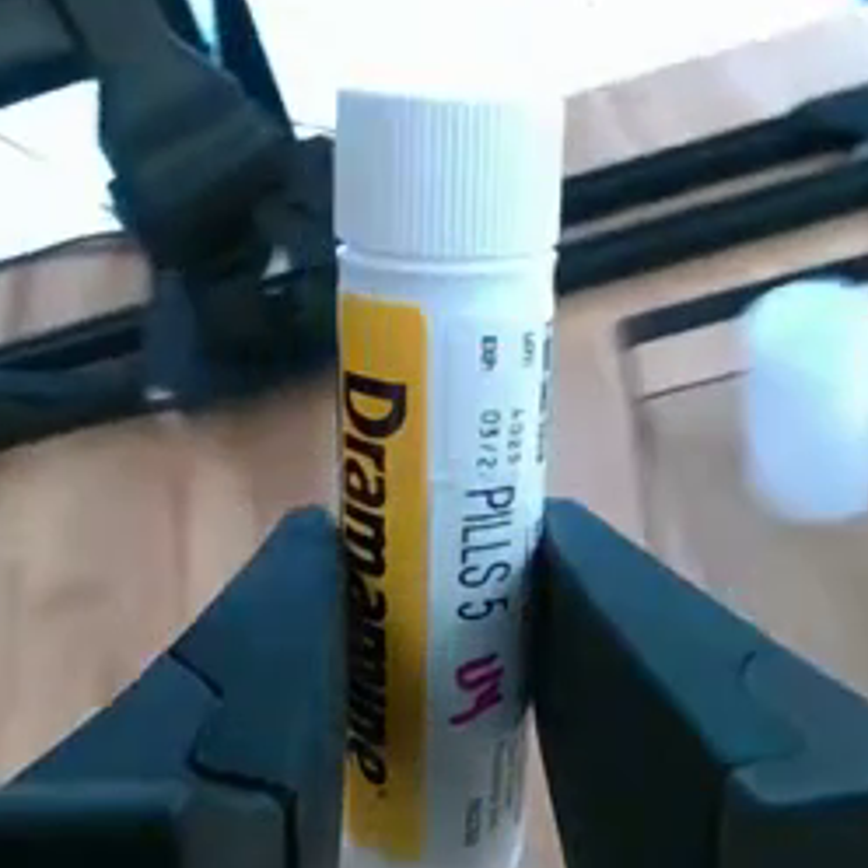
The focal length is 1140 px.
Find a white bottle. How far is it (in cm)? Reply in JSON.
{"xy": [453, 162], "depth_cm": 8.5}
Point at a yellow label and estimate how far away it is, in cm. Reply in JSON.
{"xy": [383, 327], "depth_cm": 8.9}
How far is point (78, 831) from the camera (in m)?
0.035
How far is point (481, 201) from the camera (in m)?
0.086
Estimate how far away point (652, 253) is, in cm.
60.1
